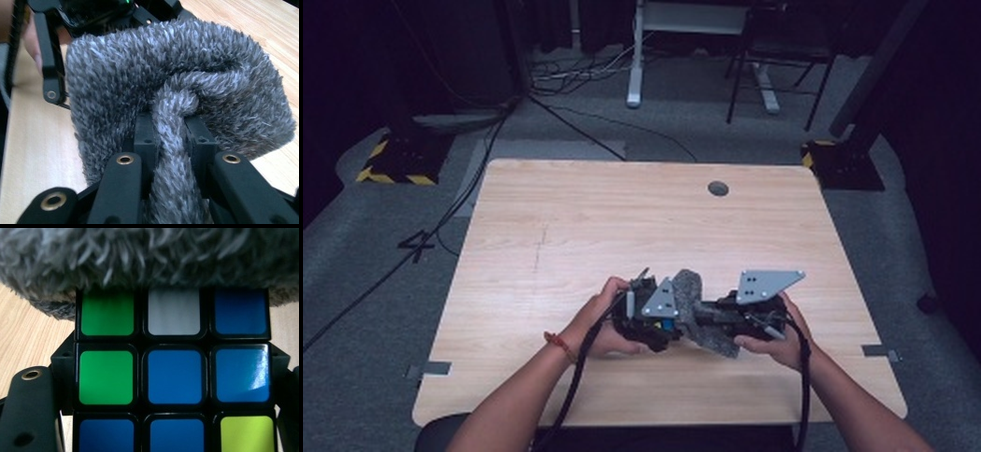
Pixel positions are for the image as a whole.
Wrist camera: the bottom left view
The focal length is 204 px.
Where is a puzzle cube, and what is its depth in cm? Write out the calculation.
Pixel: (174, 377)
Opposite edges: (75, 369), (270, 369)
Apparent size = 270 - 75 = 195 px
Actual size ~ 6.4 cm
Depth = focal length * actual size / apparent size = 204 * 6.4 / 195 = 6.7 cm
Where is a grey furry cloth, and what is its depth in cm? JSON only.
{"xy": [158, 256], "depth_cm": 5.6}
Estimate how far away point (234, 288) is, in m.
0.07
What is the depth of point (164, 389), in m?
0.07
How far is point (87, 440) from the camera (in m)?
0.07
